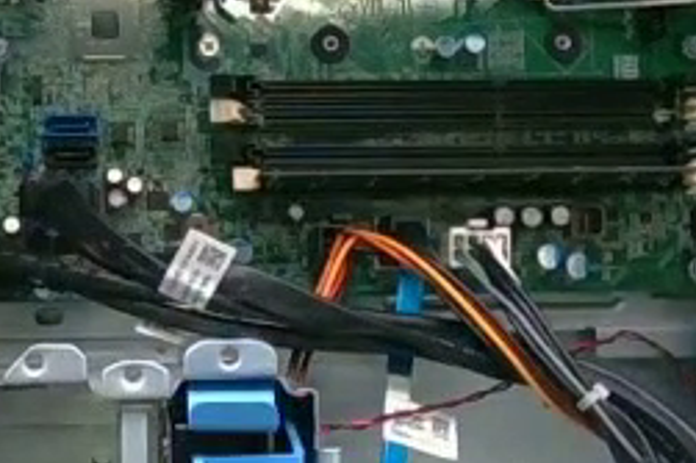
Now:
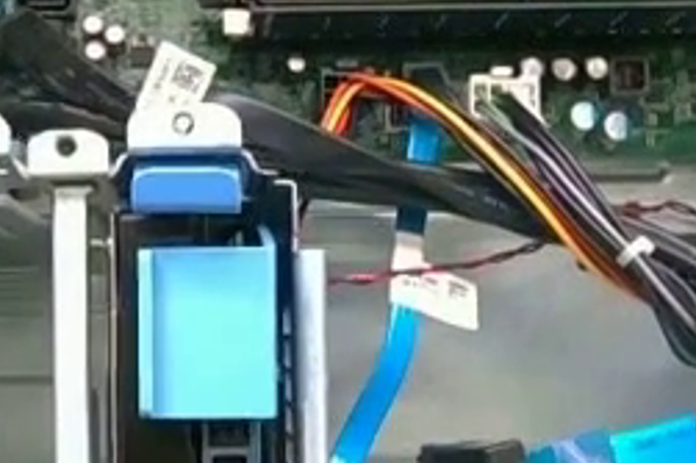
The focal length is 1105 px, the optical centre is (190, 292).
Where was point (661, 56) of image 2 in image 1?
[616, 202]
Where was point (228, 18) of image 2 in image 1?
[238, 174]
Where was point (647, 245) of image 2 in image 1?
[603, 391]
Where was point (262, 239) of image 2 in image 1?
[291, 443]
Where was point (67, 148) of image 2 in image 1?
[134, 375]
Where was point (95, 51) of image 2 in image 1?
[117, 199]
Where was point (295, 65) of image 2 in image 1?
[295, 213]
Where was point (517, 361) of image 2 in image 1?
out of view
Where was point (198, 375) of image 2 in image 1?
out of view
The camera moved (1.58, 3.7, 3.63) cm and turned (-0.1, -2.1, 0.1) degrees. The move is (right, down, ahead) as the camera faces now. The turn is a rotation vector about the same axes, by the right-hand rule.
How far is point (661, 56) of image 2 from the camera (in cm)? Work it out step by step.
Same point in image 1: (616, 202)
Lens distortion: small
With the camera's turn undone = (616, 202) rotated by (0.1, 2.1, -0.1) degrees = (663, 198)
Disparity in y = 198 − 56 = 142 px
Pixels from centre = 198 − 292 = -94 px
Depth = (focal length × move down − pixels from centre × move ahead) / disparity = (1105 × 3.7 − (-94) × 3.63) / 142 = (4088.5 − (-341.22)) / 142 = 4429.72 / 142 = 31.2 cm
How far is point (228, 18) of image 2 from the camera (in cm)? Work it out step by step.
Same point in image 1: (238, 174)
Lens distortion: small
With the camera's turn undone = (238, 174) rotated by (0.1, 2.1, -0.1) degrees = (278, 172)
Disparity in y = 172 − 18 = 154 px
Pixels from centre = 172 − 292 = -120 px
Depth = (focal length × move down − pixels from centre × move ahead) / disparity = (1105 × 3.7 − (-120) × 3.63) / 154 = (4088.5 − (-435.6)) / 154 = 4524.1 / 154 = 29.4 cm
